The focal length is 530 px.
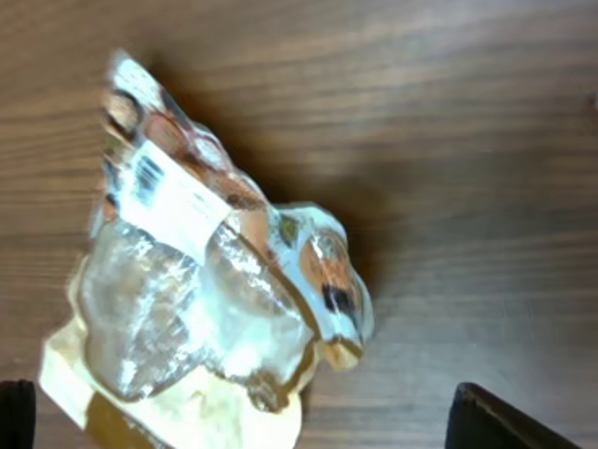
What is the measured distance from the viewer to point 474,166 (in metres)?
0.202

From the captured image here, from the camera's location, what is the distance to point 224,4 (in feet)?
0.698

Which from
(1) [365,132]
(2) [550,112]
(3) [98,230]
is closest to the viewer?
(2) [550,112]

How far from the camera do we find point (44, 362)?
0.319m

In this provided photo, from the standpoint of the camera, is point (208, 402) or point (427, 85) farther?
point (208, 402)

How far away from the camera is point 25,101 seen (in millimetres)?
262

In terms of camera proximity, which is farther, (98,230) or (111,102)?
(98,230)

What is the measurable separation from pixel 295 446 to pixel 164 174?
157mm

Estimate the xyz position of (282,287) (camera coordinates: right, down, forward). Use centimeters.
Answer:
(-0.7, 2.5, 20.8)

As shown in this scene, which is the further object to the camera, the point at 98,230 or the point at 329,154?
the point at 98,230

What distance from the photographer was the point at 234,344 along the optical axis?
9.78 inches

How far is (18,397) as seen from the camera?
85 mm

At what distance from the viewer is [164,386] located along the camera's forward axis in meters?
0.263

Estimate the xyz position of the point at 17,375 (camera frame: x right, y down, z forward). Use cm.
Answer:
(-19.2, 10.3, 33.8)

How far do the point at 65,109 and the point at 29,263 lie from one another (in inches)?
4.03

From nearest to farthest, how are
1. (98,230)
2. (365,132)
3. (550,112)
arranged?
(550,112) < (365,132) < (98,230)

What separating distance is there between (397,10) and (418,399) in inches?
6.40

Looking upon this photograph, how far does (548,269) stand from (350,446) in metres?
0.126

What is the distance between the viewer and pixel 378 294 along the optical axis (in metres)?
0.231

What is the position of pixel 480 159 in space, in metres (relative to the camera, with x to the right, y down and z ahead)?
(0.066, -0.024, 0.201)

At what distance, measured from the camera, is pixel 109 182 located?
237mm

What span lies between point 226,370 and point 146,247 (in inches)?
2.89

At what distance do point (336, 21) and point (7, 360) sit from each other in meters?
0.303
